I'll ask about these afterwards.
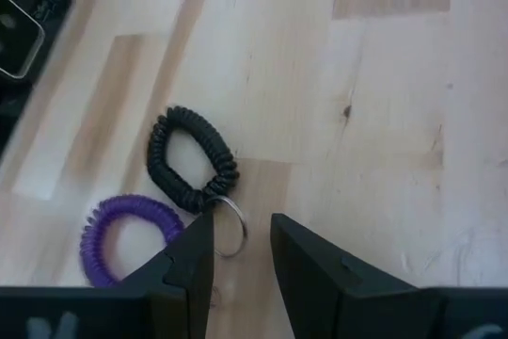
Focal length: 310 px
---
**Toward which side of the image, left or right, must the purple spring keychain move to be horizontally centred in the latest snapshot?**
right

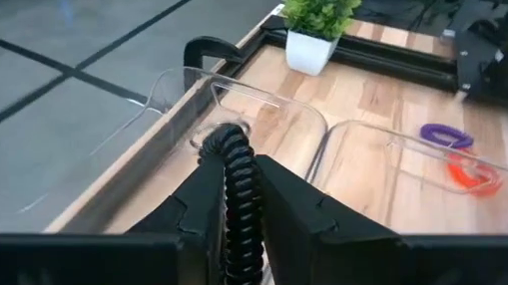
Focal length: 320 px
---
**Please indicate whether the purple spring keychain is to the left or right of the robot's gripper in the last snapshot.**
right

